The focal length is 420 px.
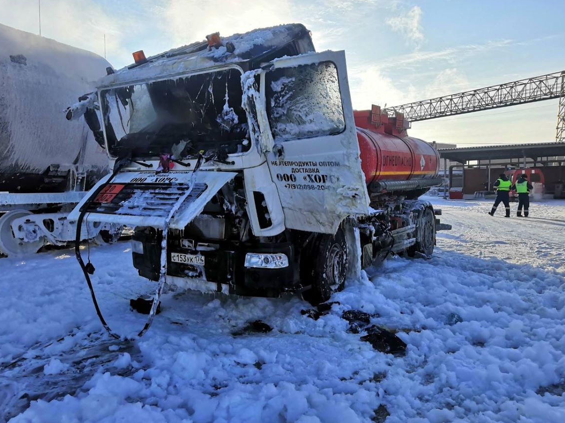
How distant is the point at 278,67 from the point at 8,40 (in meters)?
5.61

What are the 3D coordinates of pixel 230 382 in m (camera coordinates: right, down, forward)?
(-0.40, 1.32, 3.24)

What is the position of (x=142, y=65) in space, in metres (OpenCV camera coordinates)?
(-1.73, -1.80, 5.14)

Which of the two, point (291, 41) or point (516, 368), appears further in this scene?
point (291, 41)

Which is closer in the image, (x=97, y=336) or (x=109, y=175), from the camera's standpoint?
(x=97, y=336)

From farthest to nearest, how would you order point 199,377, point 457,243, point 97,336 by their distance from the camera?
point 457,243, point 97,336, point 199,377

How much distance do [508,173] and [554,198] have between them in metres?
3.83

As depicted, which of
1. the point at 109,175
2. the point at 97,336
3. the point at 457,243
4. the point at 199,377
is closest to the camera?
the point at 199,377

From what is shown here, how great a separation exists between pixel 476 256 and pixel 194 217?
21.1ft

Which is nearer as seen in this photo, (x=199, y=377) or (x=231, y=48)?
(x=199, y=377)

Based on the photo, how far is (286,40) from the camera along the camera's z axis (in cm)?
470

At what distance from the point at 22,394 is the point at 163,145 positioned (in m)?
2.79

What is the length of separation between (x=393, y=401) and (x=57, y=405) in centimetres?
227

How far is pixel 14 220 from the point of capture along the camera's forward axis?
7.65 m

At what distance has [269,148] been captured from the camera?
4234 millimetres

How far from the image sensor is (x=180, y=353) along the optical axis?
346 cm

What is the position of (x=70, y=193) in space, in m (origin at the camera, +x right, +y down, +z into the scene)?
(-4.16, -0.35, 8.18)

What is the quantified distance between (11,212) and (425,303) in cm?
725

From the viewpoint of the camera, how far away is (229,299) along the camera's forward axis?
5238 mm

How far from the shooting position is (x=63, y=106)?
769 centimetres

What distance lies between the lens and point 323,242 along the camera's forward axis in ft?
15.9

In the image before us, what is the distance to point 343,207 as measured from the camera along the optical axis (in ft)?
14.0

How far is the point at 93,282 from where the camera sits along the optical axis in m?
6.05
